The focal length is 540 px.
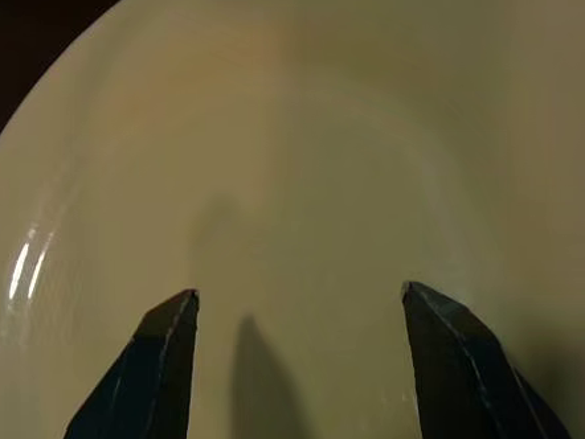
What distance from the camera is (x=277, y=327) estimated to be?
0.128m

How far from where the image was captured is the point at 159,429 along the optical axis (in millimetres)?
74

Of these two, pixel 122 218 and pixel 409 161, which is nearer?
pixel 409 161

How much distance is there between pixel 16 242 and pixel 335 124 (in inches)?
4.16

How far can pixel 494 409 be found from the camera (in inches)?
2.84

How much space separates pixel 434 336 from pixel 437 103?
57mm

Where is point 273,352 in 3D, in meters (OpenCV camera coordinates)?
(-0.005, 0.032, 0.126)

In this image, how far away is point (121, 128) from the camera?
162 mm

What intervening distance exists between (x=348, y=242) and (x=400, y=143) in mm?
26

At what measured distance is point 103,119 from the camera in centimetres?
16.3

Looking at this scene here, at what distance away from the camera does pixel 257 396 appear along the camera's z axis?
12.4 centimetres

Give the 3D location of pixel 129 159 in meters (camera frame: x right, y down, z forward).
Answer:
(-0.050, -0.018, 0.162)

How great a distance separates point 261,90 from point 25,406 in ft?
0.372

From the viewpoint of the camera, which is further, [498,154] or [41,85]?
[41,85]

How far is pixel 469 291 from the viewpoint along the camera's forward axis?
0.356 feet

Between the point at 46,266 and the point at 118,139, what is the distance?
4.6 cm

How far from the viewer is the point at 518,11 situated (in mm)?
110

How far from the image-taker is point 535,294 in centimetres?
10.6

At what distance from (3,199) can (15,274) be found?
2.4cm

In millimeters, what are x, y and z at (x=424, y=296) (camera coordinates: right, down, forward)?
(23, 14, 96)

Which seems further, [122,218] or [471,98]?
[122,218]
